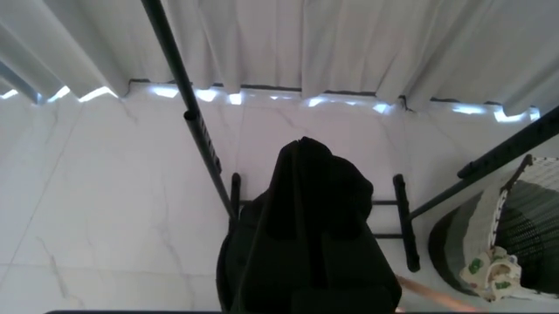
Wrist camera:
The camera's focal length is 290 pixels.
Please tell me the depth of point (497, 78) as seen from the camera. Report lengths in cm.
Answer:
130.7
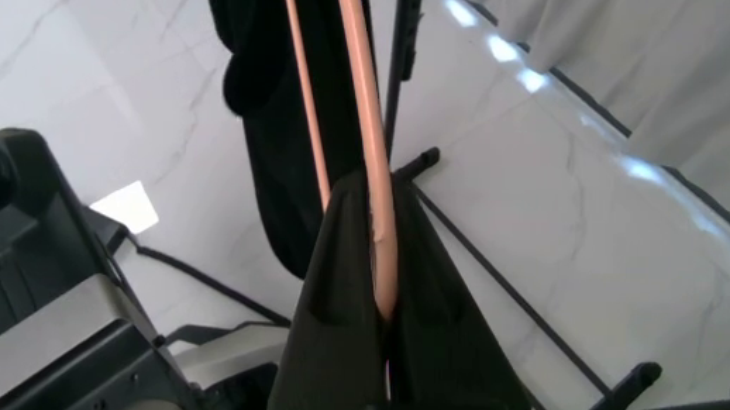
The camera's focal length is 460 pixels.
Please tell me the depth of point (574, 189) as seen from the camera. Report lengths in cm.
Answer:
129.9
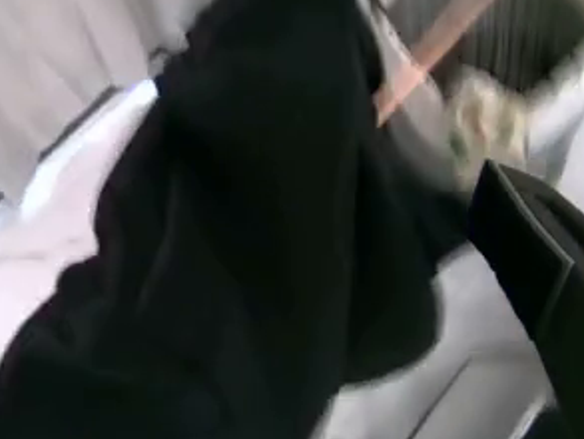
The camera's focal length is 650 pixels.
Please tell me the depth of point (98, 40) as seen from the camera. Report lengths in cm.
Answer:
143.7
